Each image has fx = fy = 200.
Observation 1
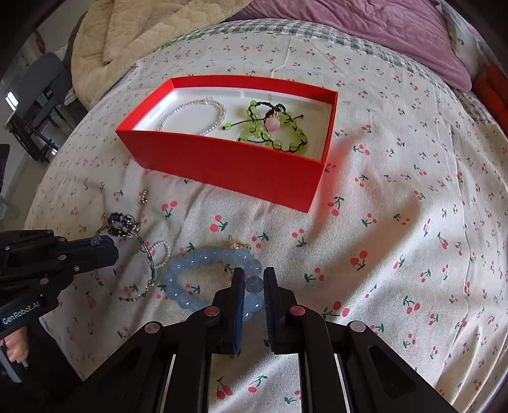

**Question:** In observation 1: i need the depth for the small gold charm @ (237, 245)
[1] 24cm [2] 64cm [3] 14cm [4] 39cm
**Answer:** [3]

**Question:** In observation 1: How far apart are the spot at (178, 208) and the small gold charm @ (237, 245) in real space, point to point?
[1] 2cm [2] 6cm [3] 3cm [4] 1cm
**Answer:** [2]

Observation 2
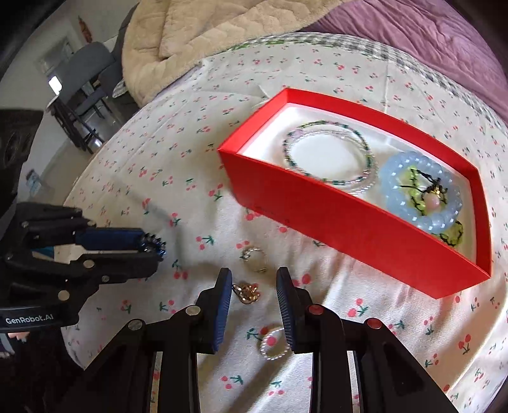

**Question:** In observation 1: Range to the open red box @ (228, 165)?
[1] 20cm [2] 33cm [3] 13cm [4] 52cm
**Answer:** [3]

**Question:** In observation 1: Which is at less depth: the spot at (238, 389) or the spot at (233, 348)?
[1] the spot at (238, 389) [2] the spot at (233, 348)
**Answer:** [2]

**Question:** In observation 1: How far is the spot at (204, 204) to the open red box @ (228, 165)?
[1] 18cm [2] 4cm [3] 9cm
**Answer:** [2]

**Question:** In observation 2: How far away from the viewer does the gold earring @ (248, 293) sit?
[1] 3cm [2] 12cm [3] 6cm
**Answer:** [2]

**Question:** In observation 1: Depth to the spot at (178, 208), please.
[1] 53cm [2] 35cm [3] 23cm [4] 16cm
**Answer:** [4]

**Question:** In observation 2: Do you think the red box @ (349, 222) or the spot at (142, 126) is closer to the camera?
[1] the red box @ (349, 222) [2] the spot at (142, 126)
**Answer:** [1]

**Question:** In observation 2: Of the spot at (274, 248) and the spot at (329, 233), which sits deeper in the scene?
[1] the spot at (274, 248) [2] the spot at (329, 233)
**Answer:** [1]

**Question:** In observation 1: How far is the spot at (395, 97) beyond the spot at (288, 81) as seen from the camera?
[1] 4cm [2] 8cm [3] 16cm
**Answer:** [1]

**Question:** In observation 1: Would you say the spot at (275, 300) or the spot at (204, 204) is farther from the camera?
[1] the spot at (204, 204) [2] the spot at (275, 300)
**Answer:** [1]

